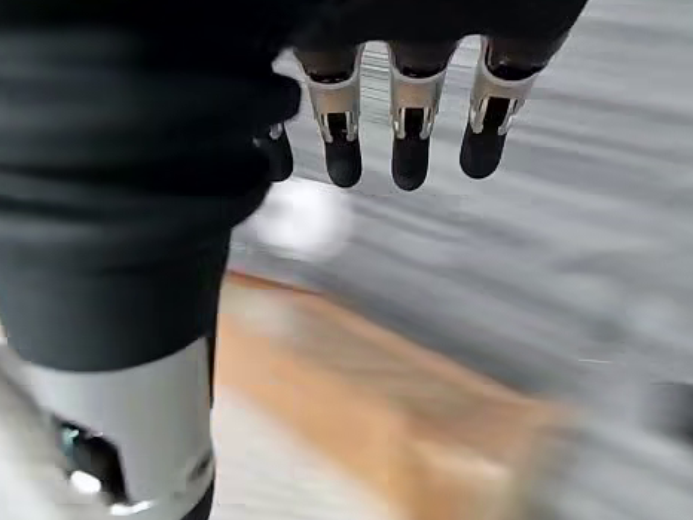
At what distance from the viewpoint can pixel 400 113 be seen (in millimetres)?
162

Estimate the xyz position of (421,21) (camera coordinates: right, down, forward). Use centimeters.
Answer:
(1.3, -4.0, 8.2)

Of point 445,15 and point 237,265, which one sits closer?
point 445,15

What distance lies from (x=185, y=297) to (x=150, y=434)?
2.2 centimetres

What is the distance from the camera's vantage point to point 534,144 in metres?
0.599

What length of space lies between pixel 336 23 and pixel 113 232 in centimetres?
5.0

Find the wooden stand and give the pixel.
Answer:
[403, 422]

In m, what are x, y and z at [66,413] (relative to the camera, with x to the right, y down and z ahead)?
(-0.038, 0.021, 0.064)

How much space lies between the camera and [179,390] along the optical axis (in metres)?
0.069

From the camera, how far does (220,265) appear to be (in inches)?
2.75

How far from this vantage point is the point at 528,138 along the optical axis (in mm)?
604

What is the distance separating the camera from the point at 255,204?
0.226ft

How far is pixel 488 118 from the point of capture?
156mm

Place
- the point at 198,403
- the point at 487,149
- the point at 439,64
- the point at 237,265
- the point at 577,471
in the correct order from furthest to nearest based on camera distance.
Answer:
the point at 237,265, the point at 577,471, the point at 487,149, the point at 439,64, the point at 198,403

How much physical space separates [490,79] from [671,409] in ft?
1.554

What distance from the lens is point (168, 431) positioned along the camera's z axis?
71 mm

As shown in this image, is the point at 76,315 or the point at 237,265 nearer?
the point at 76,315

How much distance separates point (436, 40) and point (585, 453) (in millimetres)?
522
